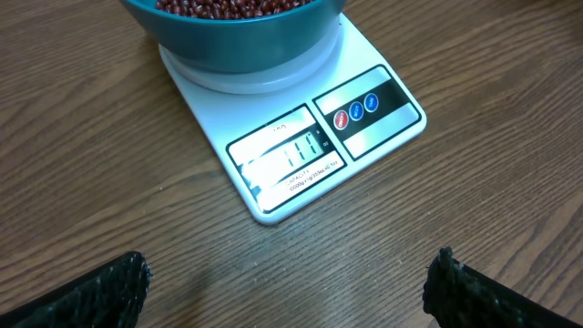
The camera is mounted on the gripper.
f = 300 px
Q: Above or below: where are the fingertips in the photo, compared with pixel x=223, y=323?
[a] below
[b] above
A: b
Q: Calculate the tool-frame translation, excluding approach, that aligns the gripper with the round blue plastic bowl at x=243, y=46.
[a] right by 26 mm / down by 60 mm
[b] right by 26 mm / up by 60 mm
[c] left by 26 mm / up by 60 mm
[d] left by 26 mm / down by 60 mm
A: c
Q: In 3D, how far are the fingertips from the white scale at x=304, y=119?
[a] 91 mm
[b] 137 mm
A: b
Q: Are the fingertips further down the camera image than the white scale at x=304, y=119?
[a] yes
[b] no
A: a
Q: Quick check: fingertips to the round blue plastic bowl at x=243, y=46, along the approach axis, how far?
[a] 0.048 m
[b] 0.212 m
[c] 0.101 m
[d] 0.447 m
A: c
